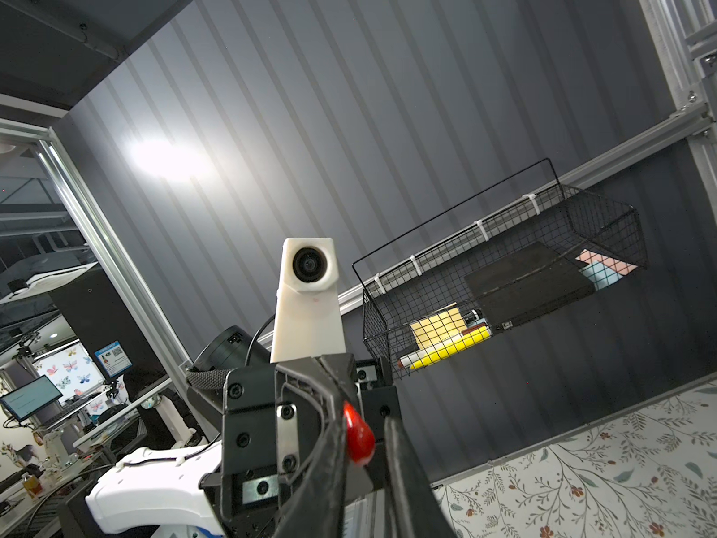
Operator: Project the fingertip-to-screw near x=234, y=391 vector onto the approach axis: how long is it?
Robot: 4.4 centimeters
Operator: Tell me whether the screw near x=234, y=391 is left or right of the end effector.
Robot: Left
